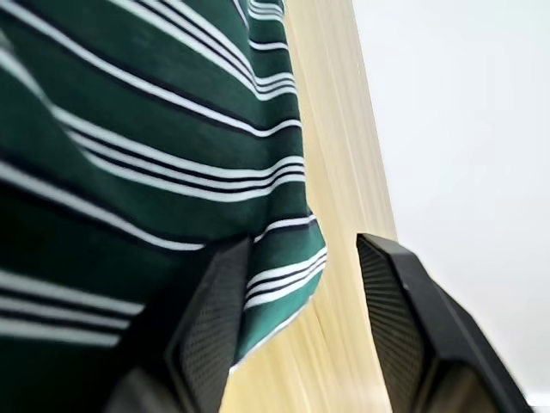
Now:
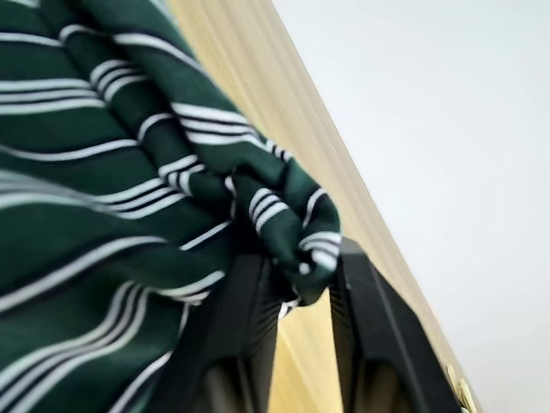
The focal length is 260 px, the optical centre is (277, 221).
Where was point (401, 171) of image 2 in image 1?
[424, 91]
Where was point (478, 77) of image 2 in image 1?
[519, 12]
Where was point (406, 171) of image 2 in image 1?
[428, 91]
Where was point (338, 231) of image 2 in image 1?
moved
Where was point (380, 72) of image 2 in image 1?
out of view
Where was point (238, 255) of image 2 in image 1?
on the gripper
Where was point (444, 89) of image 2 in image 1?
[487, 16]
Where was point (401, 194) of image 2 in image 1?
[416, 113]
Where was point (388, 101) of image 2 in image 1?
[435, 14]
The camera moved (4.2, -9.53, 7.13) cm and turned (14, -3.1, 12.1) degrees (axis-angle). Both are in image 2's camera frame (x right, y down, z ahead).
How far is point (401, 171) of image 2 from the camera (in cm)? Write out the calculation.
Same point in image 1: (424, 91)
Lens distortion: small
Corrected for the turn = (424, 91) rotated by (-14, 3.1, -12.1) degrees = (405, 134)
Shift in y = 134 - 171 = -37 px
Pixels from centre = 134 - 221 = -87 px
Depth = (focal length · move down - pixels from centre · move ahead) / shift = (260 · (-9.53) - (-87) · 7.13) / (-37) = (-2477.8 - (-620.31)) / (-37) = -1857.49 / (-37) = 50.2 cm
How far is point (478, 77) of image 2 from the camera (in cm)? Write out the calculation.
Same point in image 1: (519, 12)
Lens distortion: too large to triangulate
Depth ≈ 42.3 cm
